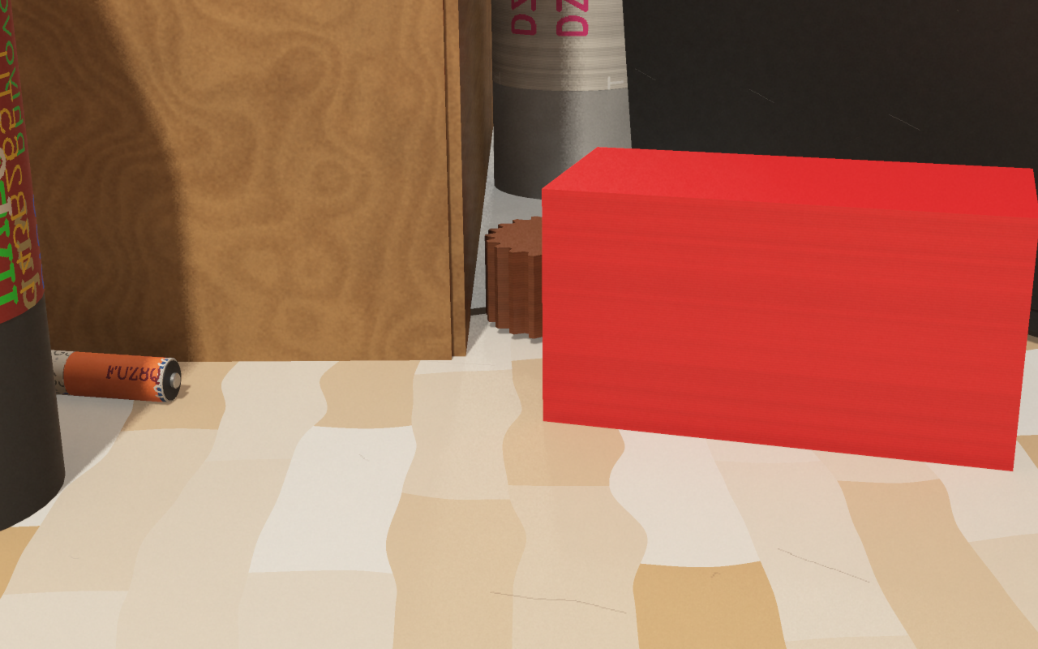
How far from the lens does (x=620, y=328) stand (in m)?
0.312

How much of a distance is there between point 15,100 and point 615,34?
0.915ft

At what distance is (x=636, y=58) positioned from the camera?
477mm

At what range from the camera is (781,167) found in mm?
327

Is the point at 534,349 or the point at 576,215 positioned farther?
the point at 534,349

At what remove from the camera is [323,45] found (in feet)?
1.117

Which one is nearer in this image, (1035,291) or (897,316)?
(897,316)

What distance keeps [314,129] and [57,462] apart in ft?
0.340

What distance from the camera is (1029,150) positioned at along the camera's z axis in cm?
35.5

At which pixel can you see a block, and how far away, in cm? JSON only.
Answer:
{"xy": [791, 301], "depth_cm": 29.9}

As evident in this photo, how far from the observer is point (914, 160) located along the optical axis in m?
0.387

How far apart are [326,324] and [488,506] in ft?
0.319

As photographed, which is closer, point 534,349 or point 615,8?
point 534,349

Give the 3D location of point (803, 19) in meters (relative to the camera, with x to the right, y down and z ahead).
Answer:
(0.081, -0.087, 0.408)

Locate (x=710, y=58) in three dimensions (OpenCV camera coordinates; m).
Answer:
(0.060, -0.083, 0.446)

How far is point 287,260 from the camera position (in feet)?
1.171

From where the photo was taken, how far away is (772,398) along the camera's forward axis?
0.307m
